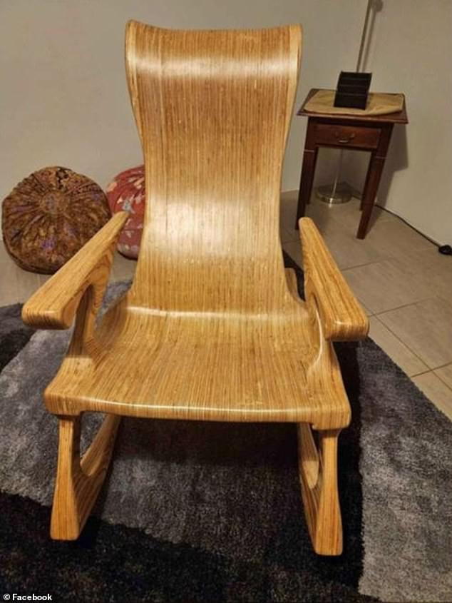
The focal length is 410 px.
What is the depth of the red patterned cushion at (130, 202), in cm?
163.1
